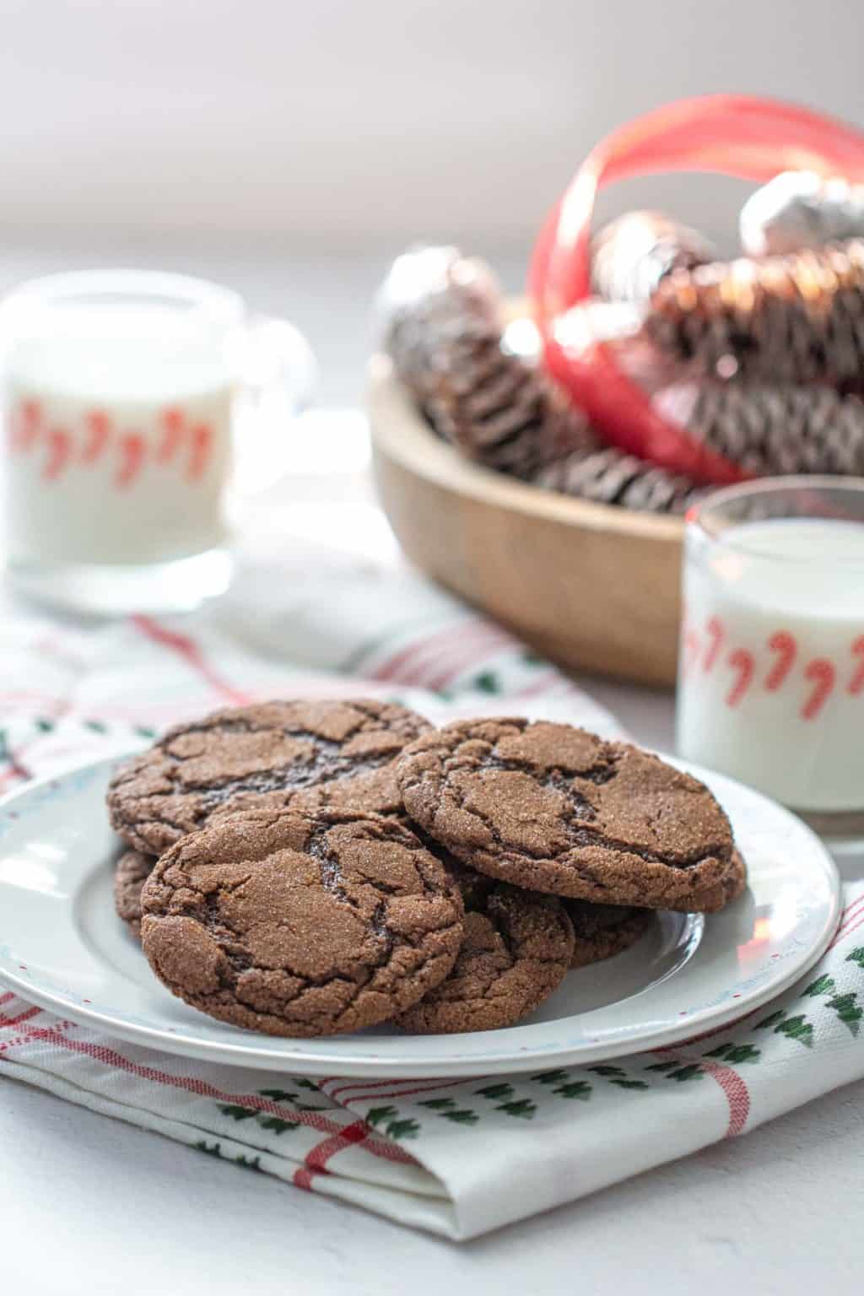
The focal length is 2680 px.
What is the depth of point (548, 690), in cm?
85.6
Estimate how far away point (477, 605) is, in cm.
90.7
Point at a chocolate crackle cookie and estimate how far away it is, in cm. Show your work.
Location: (570, 814)
Endpoints: (399, 762), (738, 866)
Size in the image = √((738 − 399)² + (866 − 762)²) = 355 px
Physical size ≈ 8.7 cm
Distance from the camera = focal length × physical size ÷ size in the image = 2680 × 8.7 ÷ 355 = 65.7 cm
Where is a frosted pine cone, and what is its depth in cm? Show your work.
Location: (476, 368)
Endpoints: (401, 259), (540, 464)
Size in the image = √((540 − 401)² + (464 − 259)²) = 248 px
Physical size ≈ 8.1 cm
Distance from the camera = focal length × physical size ÷ size in the image = 2680 × 8.1 ÷ 248 = 87.5 cm
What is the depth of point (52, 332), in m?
0.90
